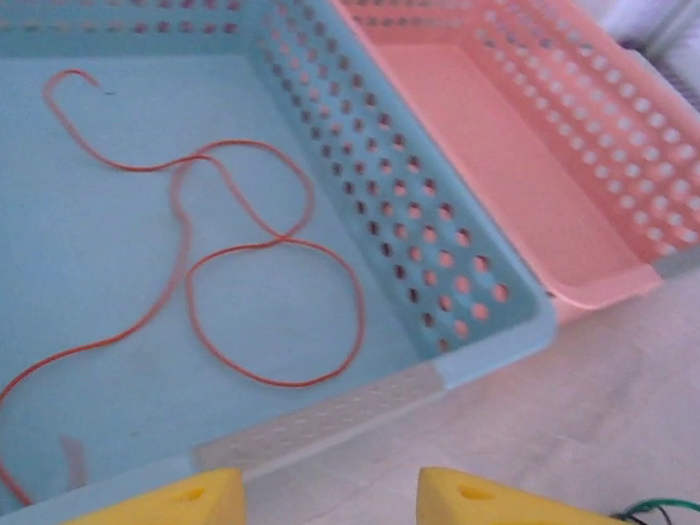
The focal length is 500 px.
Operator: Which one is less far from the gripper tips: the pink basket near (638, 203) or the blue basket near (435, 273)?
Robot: the blue basket
